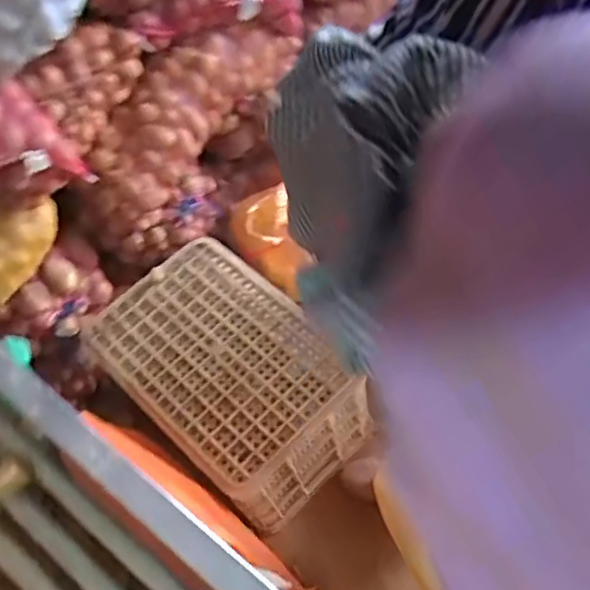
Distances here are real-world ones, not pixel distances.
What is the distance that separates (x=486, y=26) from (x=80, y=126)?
1.173m

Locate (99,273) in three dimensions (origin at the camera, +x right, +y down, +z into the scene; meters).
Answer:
(-0.469, -0.047, 1.415)

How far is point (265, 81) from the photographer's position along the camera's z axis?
1545 millimetres

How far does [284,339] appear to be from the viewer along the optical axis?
1188mm

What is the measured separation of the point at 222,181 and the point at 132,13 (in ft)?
1.493

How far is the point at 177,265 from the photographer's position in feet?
4.384

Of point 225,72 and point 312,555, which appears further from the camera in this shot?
point 225,72

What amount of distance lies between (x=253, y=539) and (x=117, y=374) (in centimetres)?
46.0

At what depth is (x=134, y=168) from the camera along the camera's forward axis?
54.12 inches

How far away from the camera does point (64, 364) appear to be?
4.722ft

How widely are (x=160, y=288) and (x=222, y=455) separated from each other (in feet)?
1.467

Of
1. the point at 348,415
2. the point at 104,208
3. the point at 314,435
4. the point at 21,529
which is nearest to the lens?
the point at 21,529

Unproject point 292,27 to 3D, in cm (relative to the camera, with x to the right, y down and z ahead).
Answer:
(-0.2, -68.3, 153.3)

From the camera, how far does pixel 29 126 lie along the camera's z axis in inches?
43.83

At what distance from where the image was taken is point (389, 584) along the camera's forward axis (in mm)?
1127

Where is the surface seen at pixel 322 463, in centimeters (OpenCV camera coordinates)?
(6.1, 37.9, 124.5)

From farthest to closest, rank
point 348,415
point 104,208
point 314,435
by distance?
1. point 104,208
2. point 348,415
3. point 314,435

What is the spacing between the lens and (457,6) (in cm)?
21.7

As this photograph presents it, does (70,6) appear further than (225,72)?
No

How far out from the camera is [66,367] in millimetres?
1444

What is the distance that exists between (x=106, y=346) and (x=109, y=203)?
0.347 meters

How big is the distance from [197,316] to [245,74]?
2.118 feet

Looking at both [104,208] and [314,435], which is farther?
[104,208]
